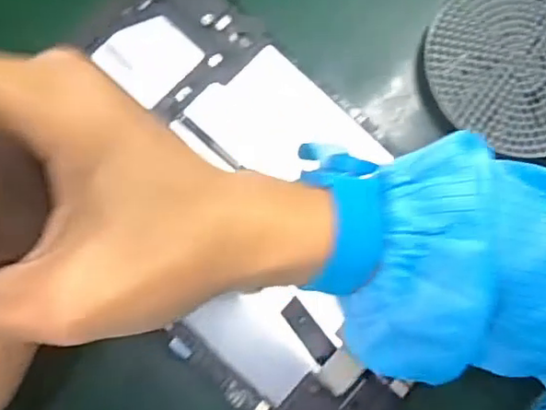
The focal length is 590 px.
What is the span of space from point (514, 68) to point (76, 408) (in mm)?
299

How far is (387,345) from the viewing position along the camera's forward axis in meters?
0.222

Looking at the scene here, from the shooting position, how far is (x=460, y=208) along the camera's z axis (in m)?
0.201

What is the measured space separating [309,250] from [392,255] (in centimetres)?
3.1

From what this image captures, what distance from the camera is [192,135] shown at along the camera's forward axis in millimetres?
312

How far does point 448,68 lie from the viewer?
324 mm

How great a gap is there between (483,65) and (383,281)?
0.586 ft

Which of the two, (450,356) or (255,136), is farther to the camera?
(255,136)

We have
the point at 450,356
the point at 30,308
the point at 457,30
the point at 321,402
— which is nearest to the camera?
the point at 30,308

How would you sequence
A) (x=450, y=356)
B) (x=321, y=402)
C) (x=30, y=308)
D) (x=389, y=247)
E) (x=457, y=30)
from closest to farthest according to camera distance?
(x=30, y=308)
(x=389, y=247)
(x=450, y=356)
(x=321, y=402)
(x=457, y=30)

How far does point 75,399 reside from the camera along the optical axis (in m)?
0.327

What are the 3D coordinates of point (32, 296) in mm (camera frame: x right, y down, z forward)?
(-57, 22, 156)

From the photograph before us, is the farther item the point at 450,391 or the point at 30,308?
the point at 450,391

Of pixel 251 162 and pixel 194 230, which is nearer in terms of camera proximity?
pixel 194 230

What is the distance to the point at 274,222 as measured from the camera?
0.622 feet

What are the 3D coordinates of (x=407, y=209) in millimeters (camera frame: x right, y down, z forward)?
(48, 2, 202)

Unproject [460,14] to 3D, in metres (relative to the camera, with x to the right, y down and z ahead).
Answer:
(0.109, -0.111, 0.325)

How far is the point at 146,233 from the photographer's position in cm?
16.7

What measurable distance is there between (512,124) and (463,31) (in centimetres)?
6.1

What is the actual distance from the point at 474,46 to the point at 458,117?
0.043m

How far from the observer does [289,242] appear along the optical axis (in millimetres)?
191

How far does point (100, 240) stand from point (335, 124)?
175 mm

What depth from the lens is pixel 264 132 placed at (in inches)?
12.39
